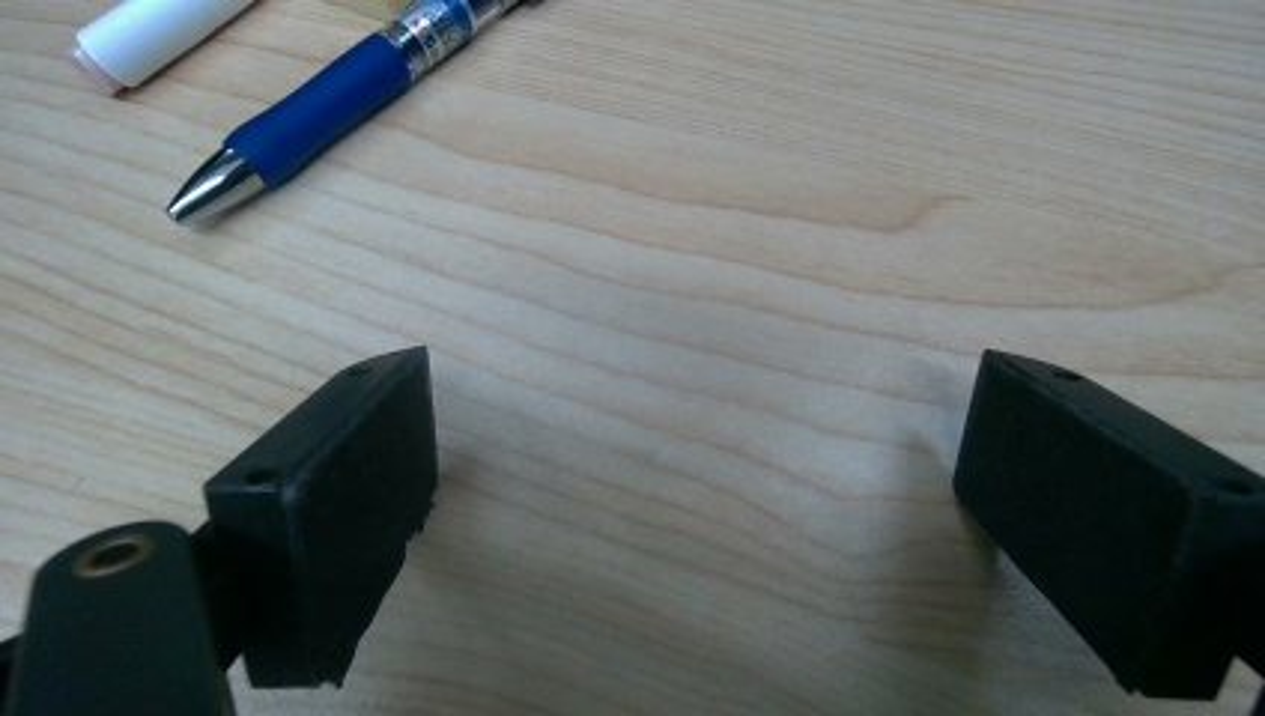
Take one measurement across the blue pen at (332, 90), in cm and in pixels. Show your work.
True size ≈ 1.2 cm
Endpoints: (320, 72), (356, 123)
Size in pixels = sqrt((356 - 320)^2 + (123 - 72)^2) = 62 px
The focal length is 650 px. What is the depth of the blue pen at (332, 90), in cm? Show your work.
Distance = focal length * true size / size in pixels = 650 * 1.2 / 62 = 12.6 cm
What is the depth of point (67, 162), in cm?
13.3
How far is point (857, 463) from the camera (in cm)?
10.4
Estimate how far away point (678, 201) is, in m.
0.13
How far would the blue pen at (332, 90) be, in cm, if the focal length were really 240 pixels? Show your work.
Distance = focal length * true size / size in pixels = 240 * 1.2 / 62 = 4.6 cm
